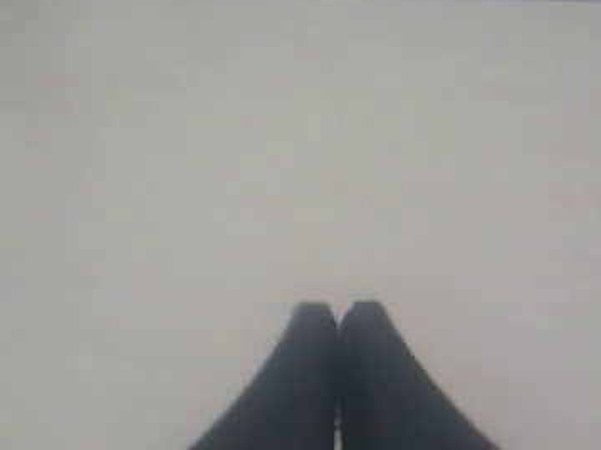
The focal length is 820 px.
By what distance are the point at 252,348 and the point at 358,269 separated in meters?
0.069

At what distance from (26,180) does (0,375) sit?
0.141 meters

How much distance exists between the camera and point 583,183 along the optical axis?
44.6 centimetres

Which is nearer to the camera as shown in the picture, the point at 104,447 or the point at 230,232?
the point at 104,447

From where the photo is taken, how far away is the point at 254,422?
87mm

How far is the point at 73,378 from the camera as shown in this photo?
1.159ft

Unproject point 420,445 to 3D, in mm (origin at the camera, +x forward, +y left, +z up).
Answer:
(78, -11, -20)

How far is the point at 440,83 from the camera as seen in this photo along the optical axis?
1.768 feet

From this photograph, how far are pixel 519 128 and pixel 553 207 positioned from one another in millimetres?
79

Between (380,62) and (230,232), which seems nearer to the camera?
(230,232)

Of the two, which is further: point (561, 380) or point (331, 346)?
point (561, 380)

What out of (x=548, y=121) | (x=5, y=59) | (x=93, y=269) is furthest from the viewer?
(x=5, y=59)

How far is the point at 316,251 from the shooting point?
409 mm

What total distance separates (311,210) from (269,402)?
34.5cm

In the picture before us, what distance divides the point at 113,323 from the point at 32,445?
6.5 centimetres

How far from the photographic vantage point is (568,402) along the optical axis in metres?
0.331

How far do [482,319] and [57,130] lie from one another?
0.930 ft

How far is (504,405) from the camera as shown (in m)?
0.331

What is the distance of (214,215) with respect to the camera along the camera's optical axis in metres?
0.434

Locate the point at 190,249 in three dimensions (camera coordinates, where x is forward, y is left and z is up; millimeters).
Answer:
(413, 54, -12)

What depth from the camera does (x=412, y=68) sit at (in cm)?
55.6

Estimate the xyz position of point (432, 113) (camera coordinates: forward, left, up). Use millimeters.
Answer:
(509, -82, 70)

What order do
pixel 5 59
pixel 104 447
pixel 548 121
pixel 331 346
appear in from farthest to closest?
pixel 5 59, pixel 548 121, pixel 104 447, pixel 331 346
